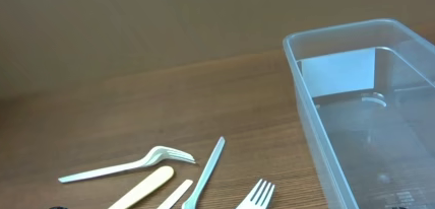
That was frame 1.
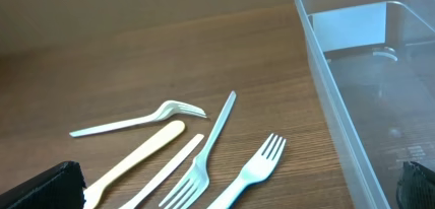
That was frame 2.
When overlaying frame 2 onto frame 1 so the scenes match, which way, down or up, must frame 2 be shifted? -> down
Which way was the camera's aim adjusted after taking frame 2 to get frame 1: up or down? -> up
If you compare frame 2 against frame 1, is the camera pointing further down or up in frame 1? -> up
